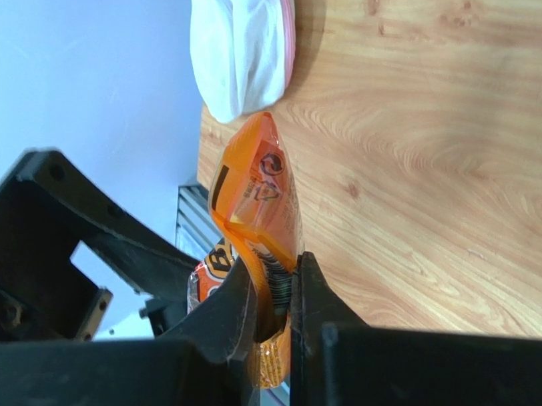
how far is it point x=439, y=255 to point x=118, y=171
Report lengths in centimetres. Reply in plain English.
The distance is about 54.2cm.
Report the depth value at point x=454, y=125. Report lengths in centimetres. Reply in plain English.
I'd say 31.3cm.
Tell me how far into the scene point x=164, y=325 sits, measured from the camera. Report lengths in centimetres. Reply in plain English.
Point x=164, y=325 sits about 44.9cm away.
